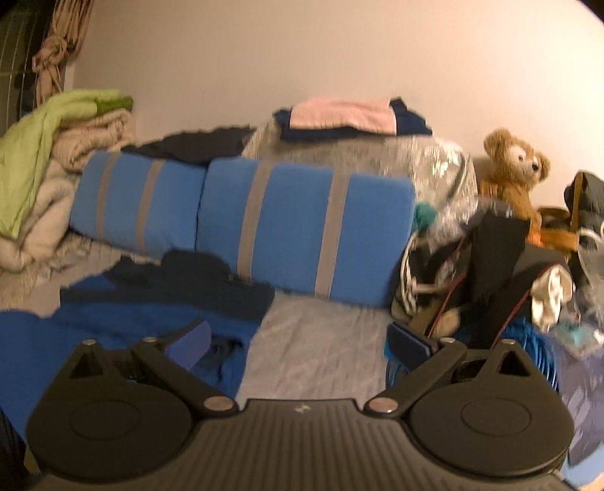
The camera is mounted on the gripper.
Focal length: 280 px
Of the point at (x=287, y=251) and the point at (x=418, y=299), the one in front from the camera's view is the point at (x=418, y=299).
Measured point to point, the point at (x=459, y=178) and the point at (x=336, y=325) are 0.53 metres apart.
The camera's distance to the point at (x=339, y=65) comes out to 0.80 metres.
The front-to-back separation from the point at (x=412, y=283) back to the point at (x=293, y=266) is 0.11 metres.
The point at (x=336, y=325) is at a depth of 0.64 metres.
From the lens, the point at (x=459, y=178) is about 0.69 metres away.
